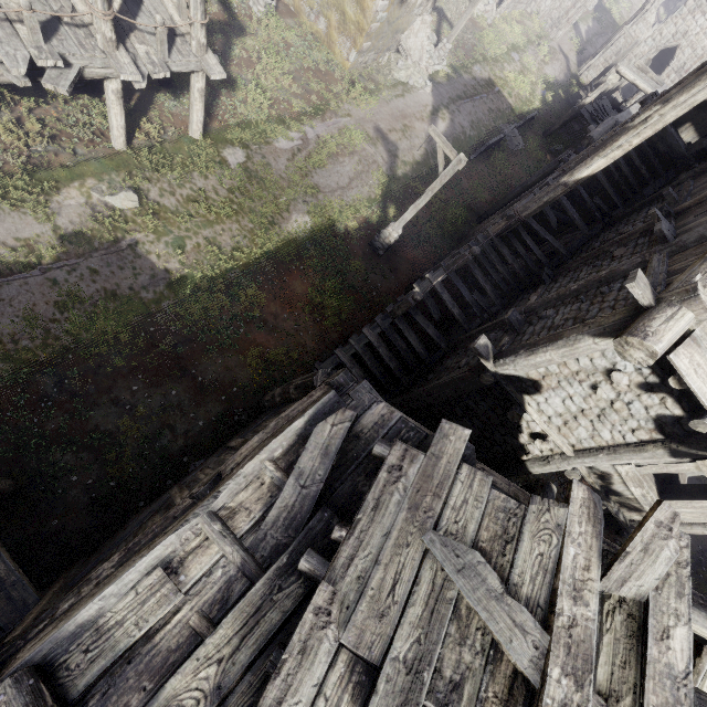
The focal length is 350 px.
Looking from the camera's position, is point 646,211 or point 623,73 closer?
point 646,211

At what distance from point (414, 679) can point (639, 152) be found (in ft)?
50.4

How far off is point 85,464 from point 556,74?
38825mm

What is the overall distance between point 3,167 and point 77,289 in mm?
4015

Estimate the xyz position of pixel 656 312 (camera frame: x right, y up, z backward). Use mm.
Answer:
(4480, 612, -5223)

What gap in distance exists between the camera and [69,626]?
10.7 ft

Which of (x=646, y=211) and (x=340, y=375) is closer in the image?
(x=340, y=375)

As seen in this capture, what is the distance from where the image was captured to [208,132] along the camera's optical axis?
12.8m

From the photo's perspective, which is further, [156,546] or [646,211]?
[646,211]

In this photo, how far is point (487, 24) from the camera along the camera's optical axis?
84.6 feet

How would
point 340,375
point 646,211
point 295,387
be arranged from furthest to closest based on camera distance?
point 646,211 > point 295,387 > point 340,375

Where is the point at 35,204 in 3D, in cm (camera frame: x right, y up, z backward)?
(-814, 381, -906)

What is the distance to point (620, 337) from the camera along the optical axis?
527 centimetres

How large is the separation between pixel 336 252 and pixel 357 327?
313 cm

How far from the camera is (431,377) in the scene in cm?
1043

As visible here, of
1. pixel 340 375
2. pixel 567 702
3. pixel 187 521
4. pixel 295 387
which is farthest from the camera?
pixel 295 387

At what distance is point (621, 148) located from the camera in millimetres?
8312

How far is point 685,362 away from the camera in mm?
5207

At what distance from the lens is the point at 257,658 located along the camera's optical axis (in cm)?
335

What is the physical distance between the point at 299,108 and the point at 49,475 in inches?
621

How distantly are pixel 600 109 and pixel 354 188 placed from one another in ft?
73.5

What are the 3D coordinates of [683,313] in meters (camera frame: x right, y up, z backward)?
(4.74, 0.58, -5.09)

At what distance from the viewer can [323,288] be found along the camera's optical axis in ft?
41.6
